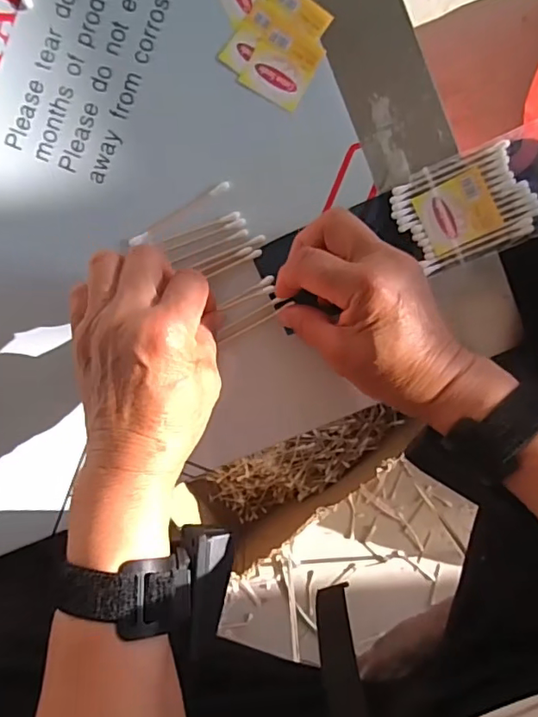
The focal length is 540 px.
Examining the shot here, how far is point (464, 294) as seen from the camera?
0.34 metres

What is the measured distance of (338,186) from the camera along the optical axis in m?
0.34

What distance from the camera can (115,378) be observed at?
275mm

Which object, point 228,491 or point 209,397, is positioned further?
point 228,491

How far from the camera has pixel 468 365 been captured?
294mm

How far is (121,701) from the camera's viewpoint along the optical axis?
0.24 m

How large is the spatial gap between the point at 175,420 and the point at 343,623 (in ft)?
0.75

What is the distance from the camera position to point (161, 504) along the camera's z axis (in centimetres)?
28.1

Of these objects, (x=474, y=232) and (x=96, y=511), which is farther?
(x=474, y=232)

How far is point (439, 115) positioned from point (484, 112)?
51.0cm

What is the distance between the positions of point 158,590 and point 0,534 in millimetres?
199

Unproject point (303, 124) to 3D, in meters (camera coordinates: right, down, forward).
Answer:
(0.022, -0.149, 0.341)

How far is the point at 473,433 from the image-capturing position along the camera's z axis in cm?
27.4

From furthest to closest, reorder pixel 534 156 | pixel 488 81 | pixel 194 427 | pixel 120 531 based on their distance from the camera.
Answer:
pixel 488 81
pixel 534 156
pixel 194 427
pixel 120 531

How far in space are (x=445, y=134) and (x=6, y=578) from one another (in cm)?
43.8

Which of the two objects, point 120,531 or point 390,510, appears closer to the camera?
point 120,531

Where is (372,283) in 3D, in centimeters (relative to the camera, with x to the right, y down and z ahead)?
(5.3, -3.8, 27.2)

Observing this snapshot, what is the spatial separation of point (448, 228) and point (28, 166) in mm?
270

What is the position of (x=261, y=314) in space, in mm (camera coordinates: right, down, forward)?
(-5, -29, 348)

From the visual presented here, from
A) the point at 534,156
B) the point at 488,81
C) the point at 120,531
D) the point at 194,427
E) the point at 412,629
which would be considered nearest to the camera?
the point at 120,531

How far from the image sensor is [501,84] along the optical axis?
0.75 m

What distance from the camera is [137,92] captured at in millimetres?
339

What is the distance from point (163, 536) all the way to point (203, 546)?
0.03 metres
